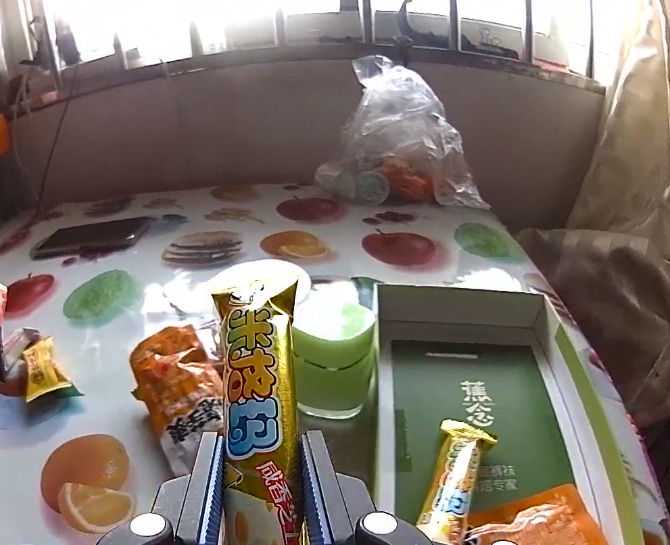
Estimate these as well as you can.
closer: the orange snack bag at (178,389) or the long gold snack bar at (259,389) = long gold snack bar
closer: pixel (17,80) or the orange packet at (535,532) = orange packet at (535,532)
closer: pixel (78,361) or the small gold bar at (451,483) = small gold bar at (451,483)
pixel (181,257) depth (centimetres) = 45
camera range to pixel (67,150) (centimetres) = 62
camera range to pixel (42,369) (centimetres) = 26
